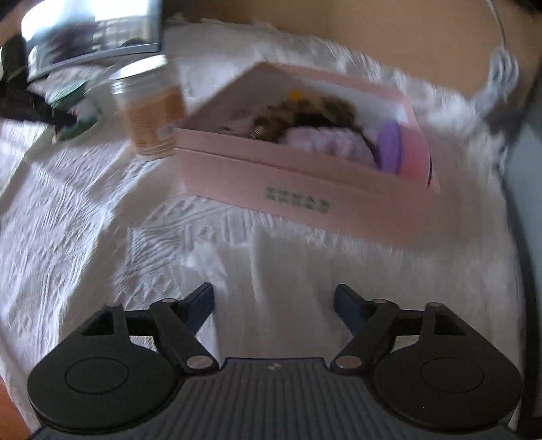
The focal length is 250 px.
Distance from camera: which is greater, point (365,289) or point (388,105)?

point (388,105)

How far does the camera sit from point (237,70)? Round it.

32 centimeters

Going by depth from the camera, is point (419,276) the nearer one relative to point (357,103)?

yep

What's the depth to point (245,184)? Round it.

18 centimeters

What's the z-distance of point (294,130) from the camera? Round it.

21 centimeters

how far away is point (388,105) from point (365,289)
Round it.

24 centimeters

